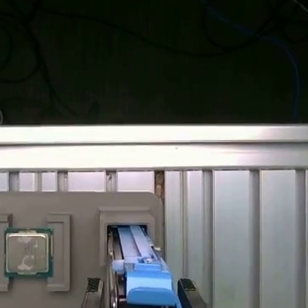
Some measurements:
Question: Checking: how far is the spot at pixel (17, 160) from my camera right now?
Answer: About 26cm

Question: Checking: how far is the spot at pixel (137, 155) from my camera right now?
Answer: About 28cm

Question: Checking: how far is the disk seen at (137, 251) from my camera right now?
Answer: About 17cm

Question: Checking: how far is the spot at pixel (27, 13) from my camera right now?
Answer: About 107cm

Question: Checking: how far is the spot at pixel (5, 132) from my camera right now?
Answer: About 26cm

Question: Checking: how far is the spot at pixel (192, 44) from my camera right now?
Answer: About 113cm

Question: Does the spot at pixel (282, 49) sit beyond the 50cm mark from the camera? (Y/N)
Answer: Y

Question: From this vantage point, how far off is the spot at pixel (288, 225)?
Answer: About 29cm

